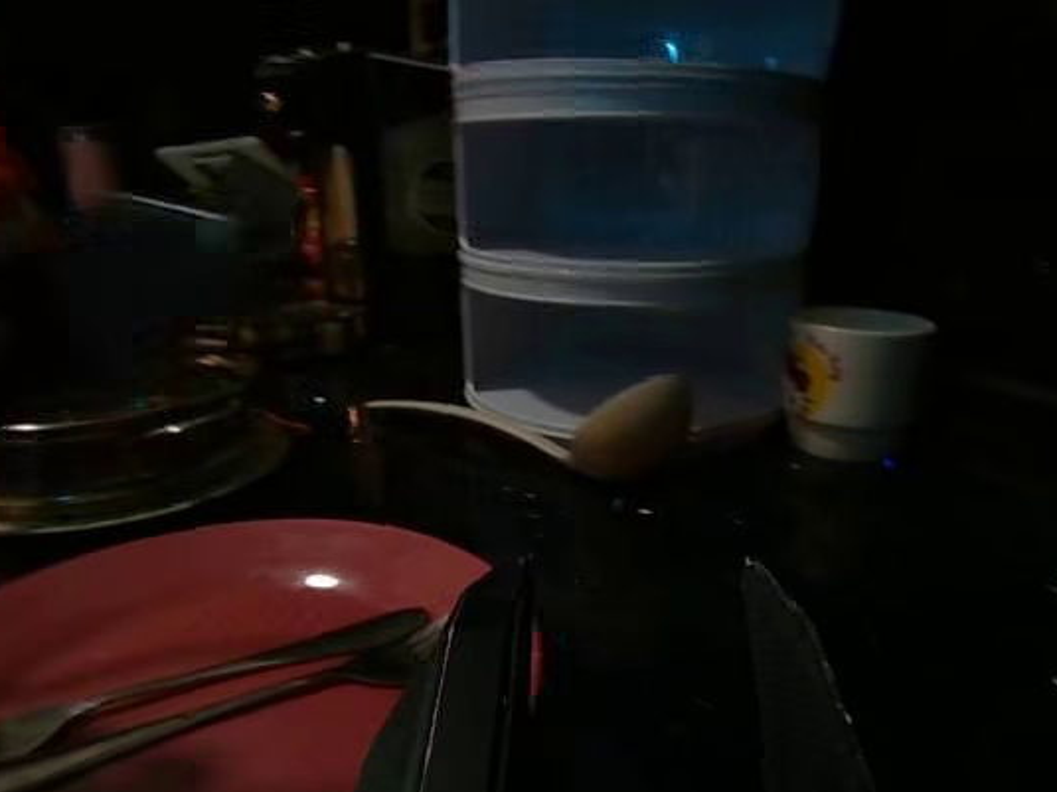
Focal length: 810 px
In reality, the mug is 3.0 inches wide.
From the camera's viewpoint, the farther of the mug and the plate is the mug.
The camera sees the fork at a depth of 10.0 inches.
